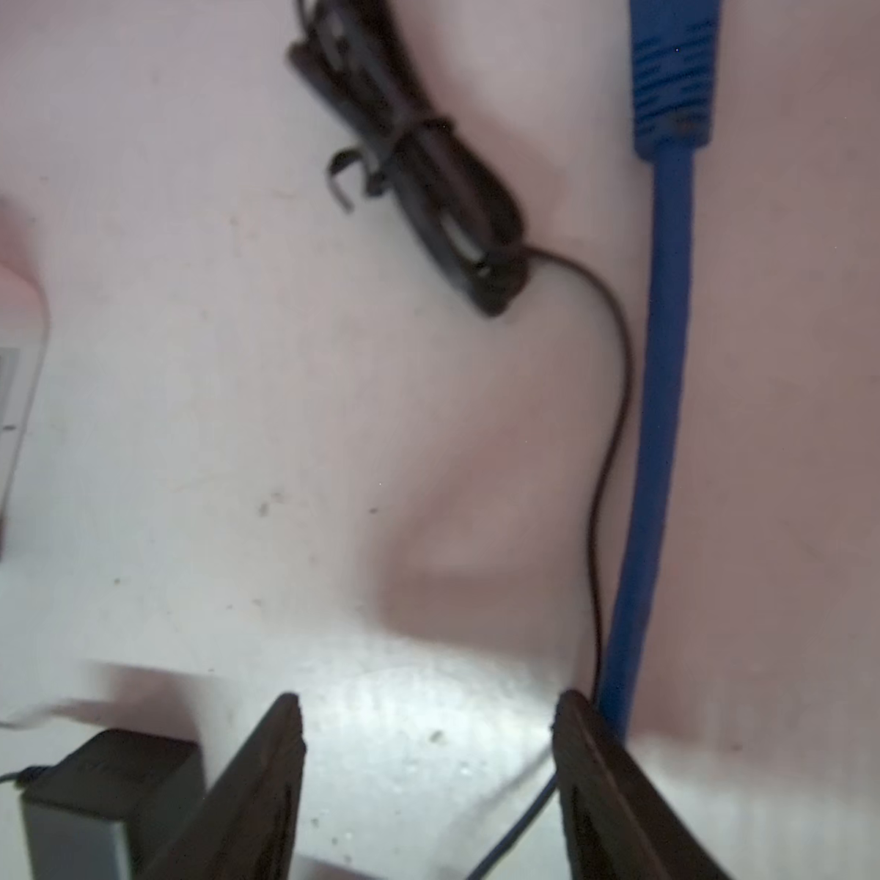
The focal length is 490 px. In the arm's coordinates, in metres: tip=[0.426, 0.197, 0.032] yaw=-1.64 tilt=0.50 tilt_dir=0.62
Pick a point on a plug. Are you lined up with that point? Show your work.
Plug: pixel (675, 75)
Where the gripper would land: (439, 673)
Offset right in the picture: about 0.043 m
Offset up in the picture: about 0.105 m
Picture right, in the arm's axes = (cos(yaw), sin(yaw)) = (cos(-1.64), sin(-1.64)) = (-0.069, -0.998)
Picture up, in the arm's axes = (-sin(yaw), cos(yaw)) = (0.998, -0.069)
Move = offset right * picture right + offset up * picture up = 0.043 * (-0.069, -0.998) + 0.105 * (0.998, -0.069) = (0.102, -0.050) m
New position = tip + move = (0.426, 0.197) + (0.102, -0.050) = (0.528, 0.147) m
Length of the move = sqrt(0.102^2 + (-0.050)^2) = 0.114 m
Lined up (within 0.02 m)? 0.114 >= 0.02, so no
